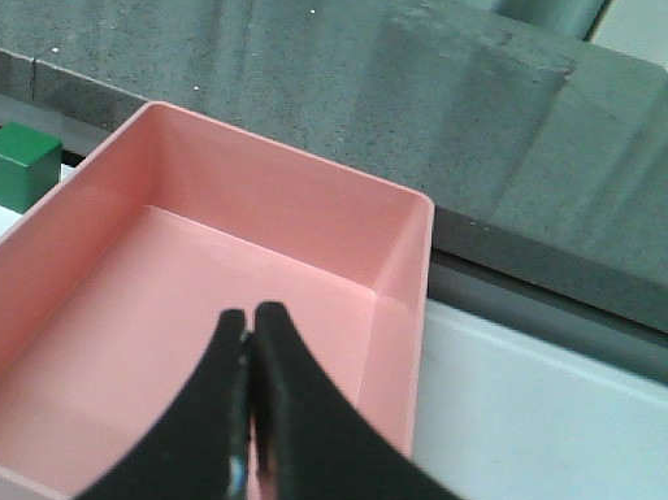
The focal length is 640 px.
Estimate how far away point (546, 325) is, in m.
0.539
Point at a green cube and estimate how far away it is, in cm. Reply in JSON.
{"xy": [16, 159], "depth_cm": 50.4}
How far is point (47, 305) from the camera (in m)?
0.431
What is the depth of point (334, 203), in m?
0.511
